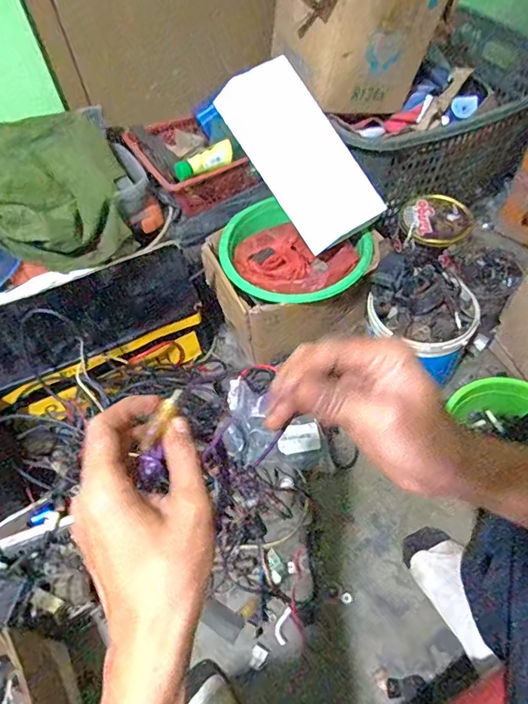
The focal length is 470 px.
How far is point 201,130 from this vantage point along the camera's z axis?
1037mm

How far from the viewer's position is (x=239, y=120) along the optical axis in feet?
2.748

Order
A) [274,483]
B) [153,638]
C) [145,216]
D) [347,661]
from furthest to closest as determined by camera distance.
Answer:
[145,216], [274,483], [347,661], [153,638]

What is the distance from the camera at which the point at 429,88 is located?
0.934m

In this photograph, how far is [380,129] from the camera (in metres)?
0.939

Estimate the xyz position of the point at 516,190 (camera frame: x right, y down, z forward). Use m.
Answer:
(0.566, -0.363, 1.053)

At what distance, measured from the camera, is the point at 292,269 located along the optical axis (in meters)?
0.851

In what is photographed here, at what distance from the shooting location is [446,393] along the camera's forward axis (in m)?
0.944

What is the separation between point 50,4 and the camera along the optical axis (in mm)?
809

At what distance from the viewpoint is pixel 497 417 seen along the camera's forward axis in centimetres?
82.4

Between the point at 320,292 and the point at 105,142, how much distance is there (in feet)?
1.604

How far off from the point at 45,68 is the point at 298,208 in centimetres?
50.7

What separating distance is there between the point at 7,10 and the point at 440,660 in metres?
1.184

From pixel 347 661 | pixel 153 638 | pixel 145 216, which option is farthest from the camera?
pixel 145 216

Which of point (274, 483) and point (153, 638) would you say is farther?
point (274, 483)

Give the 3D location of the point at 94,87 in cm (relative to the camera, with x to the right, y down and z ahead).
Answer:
(-33.2, -52.0, 92.0)

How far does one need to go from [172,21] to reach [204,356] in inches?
25.63

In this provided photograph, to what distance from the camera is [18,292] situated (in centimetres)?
79.1

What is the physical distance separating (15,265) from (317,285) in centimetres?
52.8

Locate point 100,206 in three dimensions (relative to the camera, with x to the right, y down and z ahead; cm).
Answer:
(-28.3, -25.3, 81.2)

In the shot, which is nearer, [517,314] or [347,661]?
[347,661]

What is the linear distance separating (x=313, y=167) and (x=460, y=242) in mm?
332
